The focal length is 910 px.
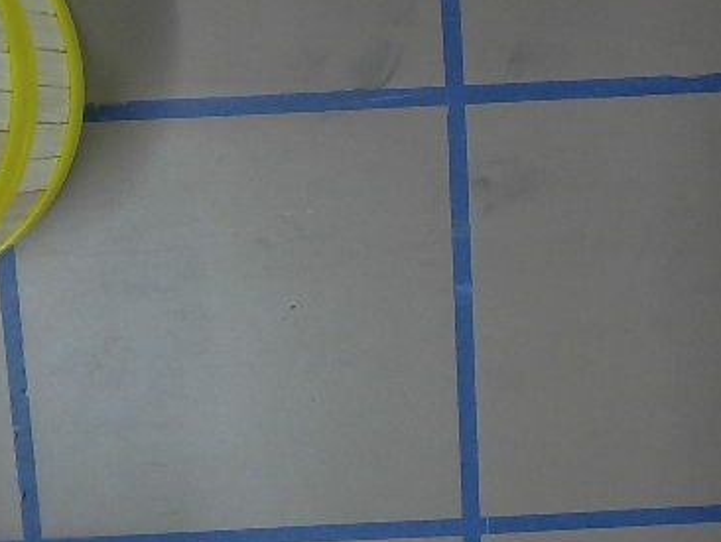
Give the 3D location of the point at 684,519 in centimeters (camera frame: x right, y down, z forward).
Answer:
(18.0, 13.9, 49.8)

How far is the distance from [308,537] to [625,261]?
232 mm

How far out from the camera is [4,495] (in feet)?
1.747

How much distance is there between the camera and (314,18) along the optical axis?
1.543 feet

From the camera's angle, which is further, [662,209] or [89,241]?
[89,241]

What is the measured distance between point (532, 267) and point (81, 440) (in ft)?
0.865

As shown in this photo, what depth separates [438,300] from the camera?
0.490m

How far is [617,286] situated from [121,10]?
0.297 m

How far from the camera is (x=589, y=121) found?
465 millimetres

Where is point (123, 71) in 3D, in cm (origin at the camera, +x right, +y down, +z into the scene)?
(-12.3, -10.4, 48.5)

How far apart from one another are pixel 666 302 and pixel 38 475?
356 millimetres

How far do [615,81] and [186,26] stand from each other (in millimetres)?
225

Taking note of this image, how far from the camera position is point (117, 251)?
1.646ft

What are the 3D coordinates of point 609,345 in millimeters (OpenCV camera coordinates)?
(135, 41, 485)

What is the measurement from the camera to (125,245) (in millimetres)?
501

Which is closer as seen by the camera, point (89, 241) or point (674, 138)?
point (674, 138)

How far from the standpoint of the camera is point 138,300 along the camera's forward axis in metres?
0.506

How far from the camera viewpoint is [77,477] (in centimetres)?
52.7

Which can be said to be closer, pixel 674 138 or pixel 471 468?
pixel 674 138

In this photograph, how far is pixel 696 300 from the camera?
47.6 cm

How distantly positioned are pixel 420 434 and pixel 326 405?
54 mm
